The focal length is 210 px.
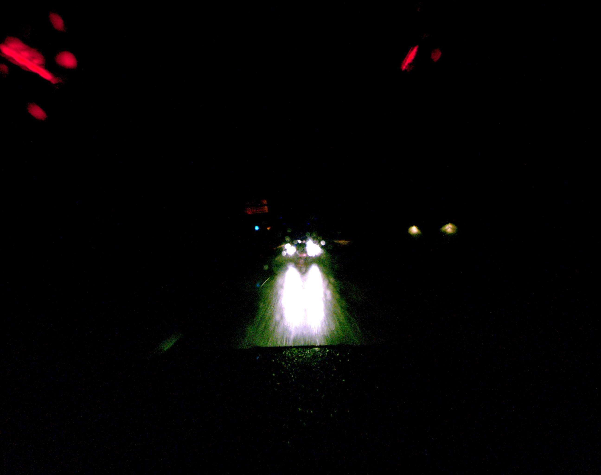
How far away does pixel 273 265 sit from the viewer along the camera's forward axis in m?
13.5

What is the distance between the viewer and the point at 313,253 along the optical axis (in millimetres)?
14634

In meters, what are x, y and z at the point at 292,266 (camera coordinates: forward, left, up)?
(13.15, 0.58, -1.64)

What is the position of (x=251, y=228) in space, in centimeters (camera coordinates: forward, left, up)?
(5348, 1264, 278)

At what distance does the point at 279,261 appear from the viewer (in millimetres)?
15680

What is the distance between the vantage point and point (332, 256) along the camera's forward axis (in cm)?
1790

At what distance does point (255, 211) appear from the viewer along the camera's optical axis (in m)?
16.8

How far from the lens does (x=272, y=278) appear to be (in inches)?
354

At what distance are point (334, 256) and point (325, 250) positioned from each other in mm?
8779

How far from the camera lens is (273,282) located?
8080 mm

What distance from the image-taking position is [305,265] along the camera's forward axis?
42.2 ft

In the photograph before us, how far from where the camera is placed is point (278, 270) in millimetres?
11314

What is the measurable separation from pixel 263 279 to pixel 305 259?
25.9 ft

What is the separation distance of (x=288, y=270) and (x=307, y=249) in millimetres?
2889

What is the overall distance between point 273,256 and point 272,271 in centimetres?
796

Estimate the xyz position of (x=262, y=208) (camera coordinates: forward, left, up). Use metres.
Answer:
(16.76, 3.14, 2.47)
